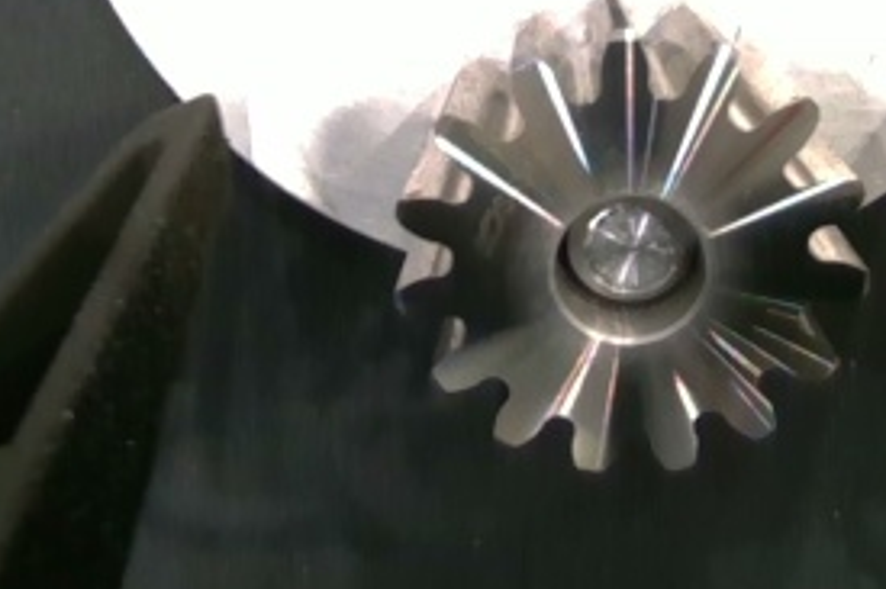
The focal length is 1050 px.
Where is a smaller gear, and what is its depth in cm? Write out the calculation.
Position in the image: (629, 204)
Endpoints: (455, 82), (767, 375)
Span in pixels = √((767 − 455)² + (375 − 82)²) = 428 px
True span ≈ 4.6 cm
Distance = focal length × true span ÷ span in pixels = 1050 × 4.6 ÷ 428 = 11.3 cm
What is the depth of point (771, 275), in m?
0.108
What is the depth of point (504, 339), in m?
0.111
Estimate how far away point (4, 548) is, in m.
0.070
